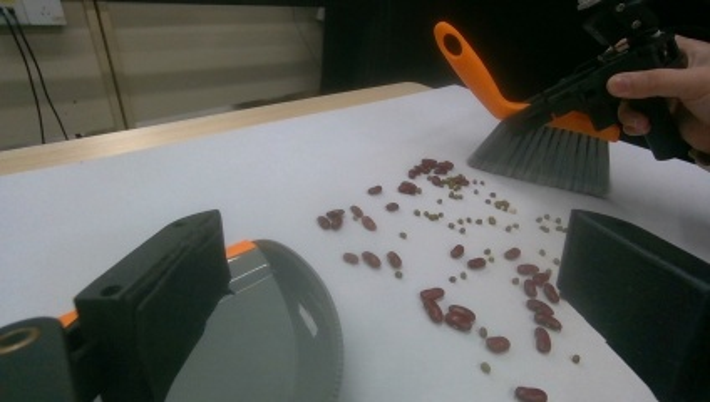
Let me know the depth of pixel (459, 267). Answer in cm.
About 26.5 centimeters.

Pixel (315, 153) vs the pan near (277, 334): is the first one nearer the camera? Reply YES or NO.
NO.

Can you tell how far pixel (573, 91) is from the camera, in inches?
About 12.4 inches.

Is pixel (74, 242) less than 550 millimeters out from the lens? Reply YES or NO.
YES.

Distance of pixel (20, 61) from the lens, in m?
About 1.032 meters.

